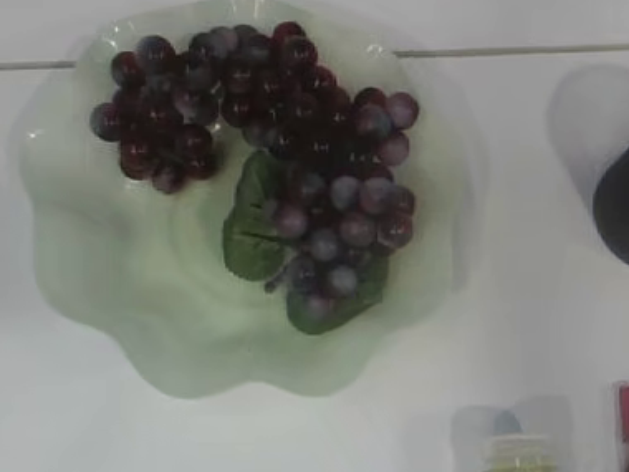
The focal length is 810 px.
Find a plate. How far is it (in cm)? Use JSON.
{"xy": [128, 255], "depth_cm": 44.2}
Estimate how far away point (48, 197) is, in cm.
40.4
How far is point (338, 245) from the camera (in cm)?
41.5
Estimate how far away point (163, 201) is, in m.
0.46
